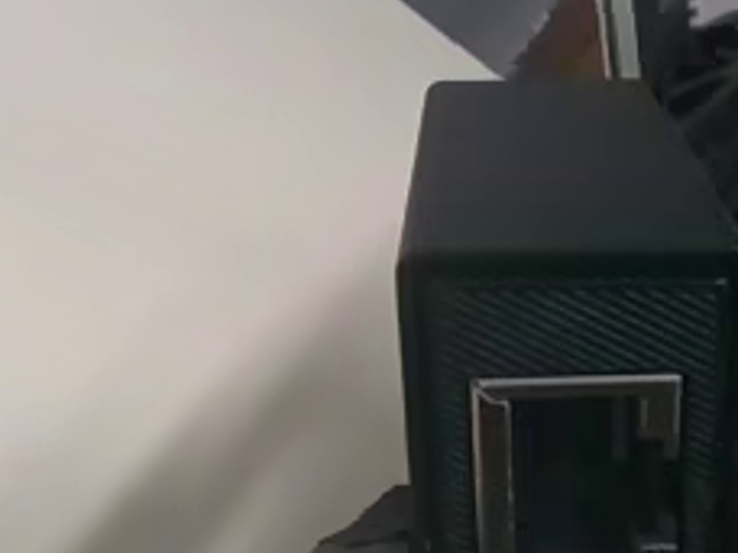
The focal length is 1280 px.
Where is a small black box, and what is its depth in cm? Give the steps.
Location: (574, 263)
Opposite edges: (415, 543), (736, 543)
Size in the image = 736 - 415 = 321 px
Actual size ~ 2.0 cm
Distance = focal length * actual size / size in the image = 1280 * 2.0 / 321 = 8.0 cm
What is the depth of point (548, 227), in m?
0.079
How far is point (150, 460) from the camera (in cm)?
29.4
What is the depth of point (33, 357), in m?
0.295
